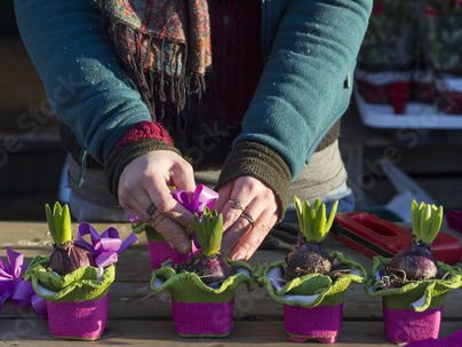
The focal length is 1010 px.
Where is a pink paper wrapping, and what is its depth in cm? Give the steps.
Position in the image: (313, 323)
Opposite edges: (284, 322), (342, 322)
Size in the image = 342 - 284 = 58 px
Physical size ≈ 6.6 cm
Distance from the camera = focal length · physical size / size in the image = 1010 · 6.6 / 58 = 114.9 cm
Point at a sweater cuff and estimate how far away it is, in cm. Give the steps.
Position in the image: (259, 170)
Opposite edges: (231, 152), (288, 188)
Size in the image = √((288 - 231)² + (188 - 152)²) = 67 px
Physical size ≈ 8.4 cm
Distance from the camera = focal length · physical size / size in the image = 1010 · 8.4 / 67 = 126.6 cm
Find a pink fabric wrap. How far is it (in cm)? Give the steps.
Position in the image: (78, 318)
Opposite edges: (49, 322), (108, 315)
Size in the image = √((108 - 49)² + (322 - 315)²) = 59 px
Physical size ≈ 6.7 cm
Distance from the camera = focal length · physical size / size in the image = 1010 · 6.7 / 59 = 114.7 cm
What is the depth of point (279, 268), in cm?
117.1
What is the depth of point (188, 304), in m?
1.150
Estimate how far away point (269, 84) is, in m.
1.345
